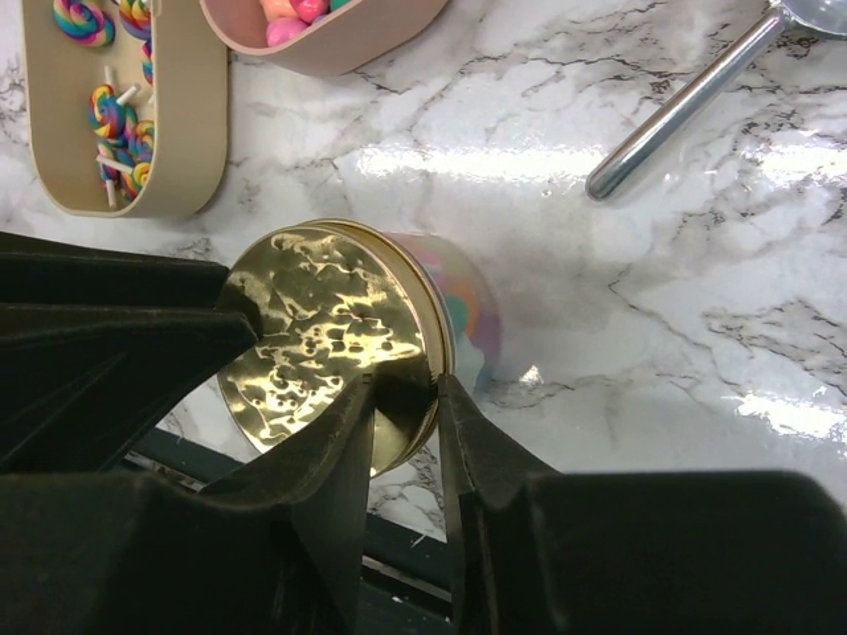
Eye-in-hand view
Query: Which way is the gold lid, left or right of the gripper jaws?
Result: left
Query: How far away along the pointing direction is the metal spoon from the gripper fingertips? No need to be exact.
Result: around 6 cm
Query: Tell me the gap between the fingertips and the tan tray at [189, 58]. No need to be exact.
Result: around 18 cm
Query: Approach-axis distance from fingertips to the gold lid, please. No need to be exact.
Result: around 2 cm
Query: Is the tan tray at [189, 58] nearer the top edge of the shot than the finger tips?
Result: yes
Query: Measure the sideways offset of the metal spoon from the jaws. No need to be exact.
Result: 7 cm to the right
